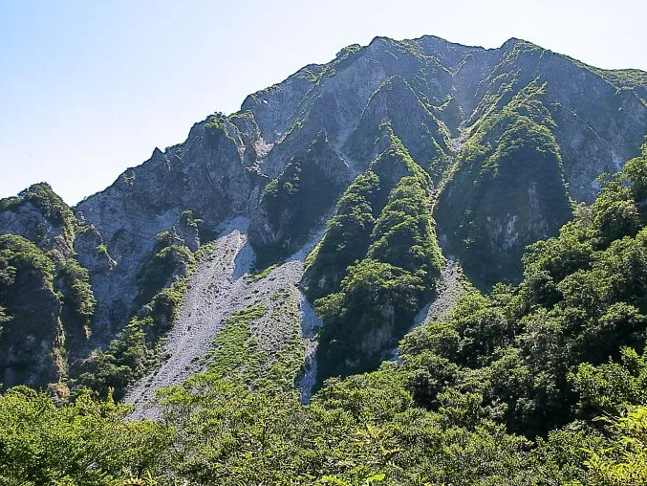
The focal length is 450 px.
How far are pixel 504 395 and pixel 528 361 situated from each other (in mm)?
3586

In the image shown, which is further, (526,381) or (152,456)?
(526,381)

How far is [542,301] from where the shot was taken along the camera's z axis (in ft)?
155

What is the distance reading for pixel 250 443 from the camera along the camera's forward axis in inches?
737

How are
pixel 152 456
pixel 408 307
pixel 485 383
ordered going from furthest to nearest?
pixel 408 307
pixel 485 383
pixel 152 456

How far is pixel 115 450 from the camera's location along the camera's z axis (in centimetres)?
2604

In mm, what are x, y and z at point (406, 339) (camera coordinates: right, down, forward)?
(11234, 12541, 58532)

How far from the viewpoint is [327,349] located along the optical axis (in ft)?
252

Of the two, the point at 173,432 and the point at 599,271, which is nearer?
the point at 173,432

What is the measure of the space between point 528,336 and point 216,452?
97.2 feet

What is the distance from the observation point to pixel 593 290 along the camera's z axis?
35.7 meters

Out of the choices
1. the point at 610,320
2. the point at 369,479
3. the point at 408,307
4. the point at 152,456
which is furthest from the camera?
the point at 408,307

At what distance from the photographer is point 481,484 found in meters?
16.2

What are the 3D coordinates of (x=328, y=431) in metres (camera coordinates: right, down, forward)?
(0.35, 8.57, 20.90)

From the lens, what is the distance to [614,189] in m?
51.2

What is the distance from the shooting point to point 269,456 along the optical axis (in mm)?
14915

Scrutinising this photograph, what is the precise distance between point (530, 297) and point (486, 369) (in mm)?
13448

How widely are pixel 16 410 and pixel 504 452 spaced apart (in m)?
26.9

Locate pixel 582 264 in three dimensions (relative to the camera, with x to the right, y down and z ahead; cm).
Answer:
(2777, 228, 4514)

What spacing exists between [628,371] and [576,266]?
882 inches

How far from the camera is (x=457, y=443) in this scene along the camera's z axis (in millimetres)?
22638

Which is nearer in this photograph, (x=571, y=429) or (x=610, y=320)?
(x=571, y=429)

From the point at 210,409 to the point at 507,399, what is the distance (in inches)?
908
